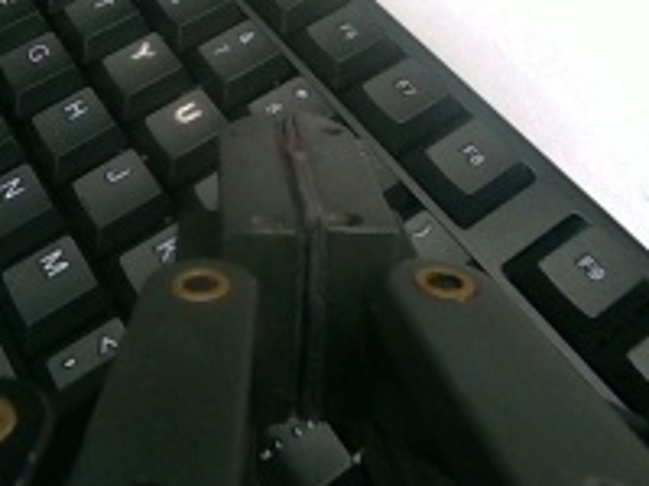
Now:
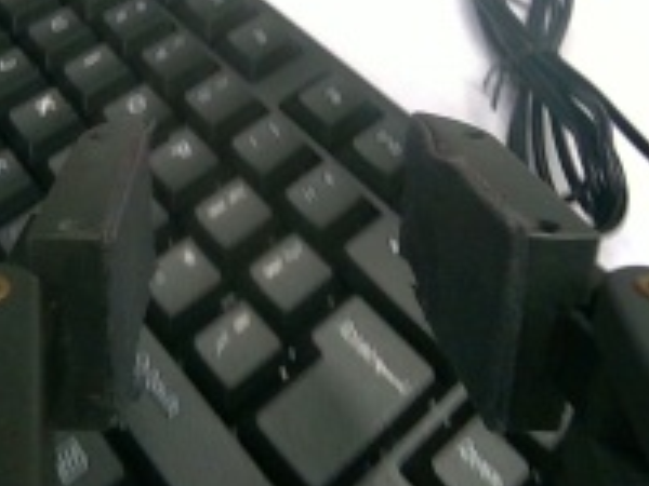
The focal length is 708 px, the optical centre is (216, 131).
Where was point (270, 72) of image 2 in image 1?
[489, 212]
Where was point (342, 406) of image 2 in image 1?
out of view
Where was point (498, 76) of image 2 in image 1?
out of view
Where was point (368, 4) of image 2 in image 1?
[596, 80]
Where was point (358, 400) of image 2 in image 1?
out of view
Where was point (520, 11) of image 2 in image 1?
out of view
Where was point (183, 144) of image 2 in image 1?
hidden
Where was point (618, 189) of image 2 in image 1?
out of view
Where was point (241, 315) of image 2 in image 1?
out of view
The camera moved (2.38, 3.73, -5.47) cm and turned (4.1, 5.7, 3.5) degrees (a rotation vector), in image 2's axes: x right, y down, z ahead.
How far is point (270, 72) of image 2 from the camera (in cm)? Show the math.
In image 1: (489, 212)
Lens distortion: small
Corrected for the turn = (489, 212) rotated by (-4.1, -5.7, -3.5) degrees = (419, 246)
Parallax in y = 246 − 72 = 174 px
Pixels from centre = 246 − 131 = 115 px
Depth = (focal length × move down − pixels from centre × move ahead) / parallax = (708 × 3.73 − 115 × (-5.47)) / 174 = (2640.84 − (-629.05)) / 174 = 3269.89 / 174 = 18.8 cm
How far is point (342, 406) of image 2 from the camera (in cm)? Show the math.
In image 1: out of view, so can't triangulate
Estimated depth ≈ 13.3 cm
